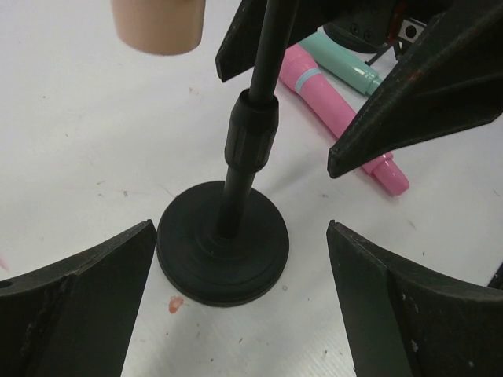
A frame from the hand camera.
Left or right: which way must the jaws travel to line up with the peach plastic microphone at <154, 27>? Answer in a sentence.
Measured against the claw, the peach plastic microphone at <154, 27> lies left.
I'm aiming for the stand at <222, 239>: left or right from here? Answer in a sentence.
With respect to the fingers, the stand at <222, 239> is located on the left.
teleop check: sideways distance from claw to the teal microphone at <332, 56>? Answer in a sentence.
Relative to the jaws, the side-to-side position of the teal microphone at <332, 56> is 11.5 cm right.
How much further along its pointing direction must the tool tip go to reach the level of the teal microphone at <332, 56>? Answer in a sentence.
The remaining forward travel before the fingers are even with the teal microphone at <332, 56> is 32.7 cm.
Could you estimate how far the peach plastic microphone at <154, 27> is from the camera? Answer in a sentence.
Measured from the camera, the peach plastic microphone at <154, 27> is 8.0 cm away.
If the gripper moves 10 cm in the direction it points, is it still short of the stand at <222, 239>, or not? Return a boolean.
false
